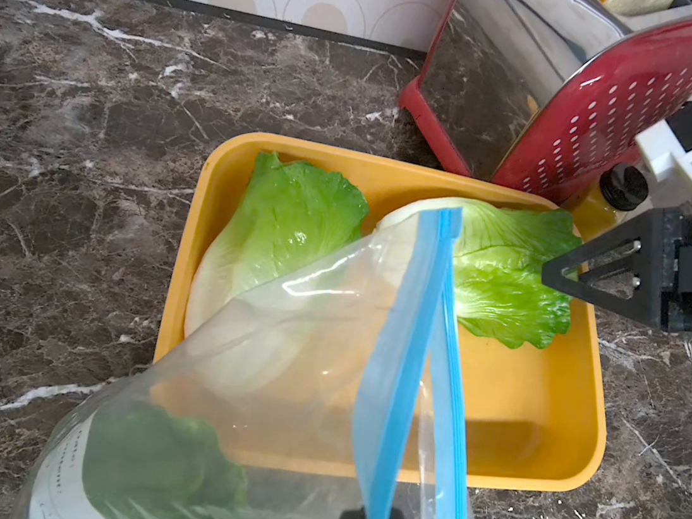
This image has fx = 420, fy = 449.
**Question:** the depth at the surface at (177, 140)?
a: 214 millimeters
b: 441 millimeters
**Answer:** b

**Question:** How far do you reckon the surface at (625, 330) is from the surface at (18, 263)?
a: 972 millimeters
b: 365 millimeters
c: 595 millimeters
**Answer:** c

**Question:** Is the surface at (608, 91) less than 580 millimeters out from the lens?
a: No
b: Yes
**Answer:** b

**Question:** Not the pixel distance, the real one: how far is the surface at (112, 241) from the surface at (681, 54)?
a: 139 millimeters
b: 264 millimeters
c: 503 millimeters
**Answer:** c

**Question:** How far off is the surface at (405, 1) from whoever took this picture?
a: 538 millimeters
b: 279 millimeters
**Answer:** a

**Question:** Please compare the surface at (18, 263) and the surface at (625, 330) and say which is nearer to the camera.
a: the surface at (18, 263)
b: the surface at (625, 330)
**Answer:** a

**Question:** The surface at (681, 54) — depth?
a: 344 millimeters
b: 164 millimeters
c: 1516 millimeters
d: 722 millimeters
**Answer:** a

